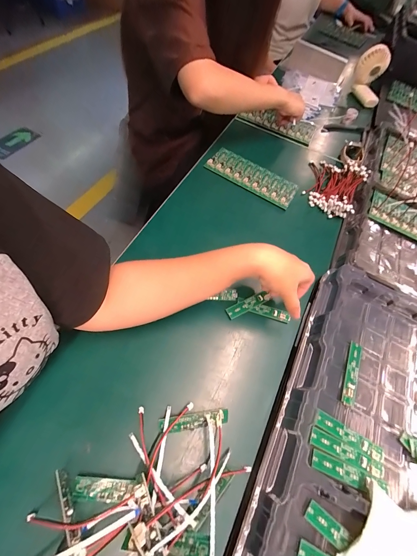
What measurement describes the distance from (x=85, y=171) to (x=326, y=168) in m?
1.81

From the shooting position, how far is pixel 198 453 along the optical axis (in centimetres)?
28.5

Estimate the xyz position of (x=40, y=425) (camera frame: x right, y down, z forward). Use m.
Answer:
(-0.192, 0.169, 0.280)

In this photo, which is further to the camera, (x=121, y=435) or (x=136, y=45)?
(x=136, y=45)

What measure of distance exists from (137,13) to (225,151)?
312 mm

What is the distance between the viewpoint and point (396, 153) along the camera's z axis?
0.63 meters

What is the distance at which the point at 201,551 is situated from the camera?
0.23 meters

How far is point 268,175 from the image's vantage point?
528 mm

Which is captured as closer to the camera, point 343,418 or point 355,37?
point 343,418

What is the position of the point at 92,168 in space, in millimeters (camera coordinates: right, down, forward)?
(-857, -806, 1793)

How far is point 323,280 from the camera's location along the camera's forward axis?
396mm

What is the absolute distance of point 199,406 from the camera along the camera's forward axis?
12.07 inches

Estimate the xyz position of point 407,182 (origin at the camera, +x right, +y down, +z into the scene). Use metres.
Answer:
(0.455, -0.219, 0.558)

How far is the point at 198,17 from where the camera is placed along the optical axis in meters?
0.41

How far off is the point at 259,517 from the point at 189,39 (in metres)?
0.68

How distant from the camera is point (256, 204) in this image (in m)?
0.52

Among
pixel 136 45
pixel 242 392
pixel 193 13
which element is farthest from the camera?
pixel 136 45

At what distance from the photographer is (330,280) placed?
1.247ft

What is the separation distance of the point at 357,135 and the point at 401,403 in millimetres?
685

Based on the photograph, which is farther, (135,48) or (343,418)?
(135,48)

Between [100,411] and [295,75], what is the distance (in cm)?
97.2

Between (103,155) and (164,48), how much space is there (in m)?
1.53

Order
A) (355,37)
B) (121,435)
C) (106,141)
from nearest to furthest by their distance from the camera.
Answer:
(121,435) < (355,37) < (106,141)
